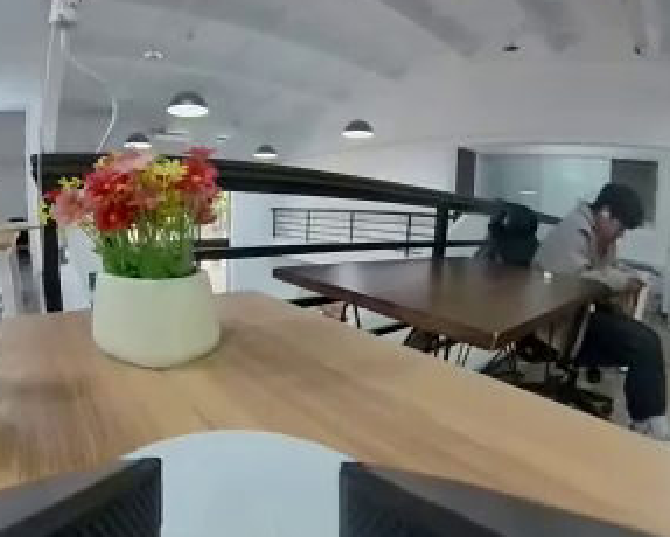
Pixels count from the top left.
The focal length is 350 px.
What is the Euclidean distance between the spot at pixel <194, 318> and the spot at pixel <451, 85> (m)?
about 7.136m
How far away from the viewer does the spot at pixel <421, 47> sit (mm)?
about 5486mm
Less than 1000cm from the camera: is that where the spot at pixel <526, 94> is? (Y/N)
Y
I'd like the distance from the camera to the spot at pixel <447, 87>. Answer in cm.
about 622.0cm
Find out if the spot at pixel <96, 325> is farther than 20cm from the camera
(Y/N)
Y
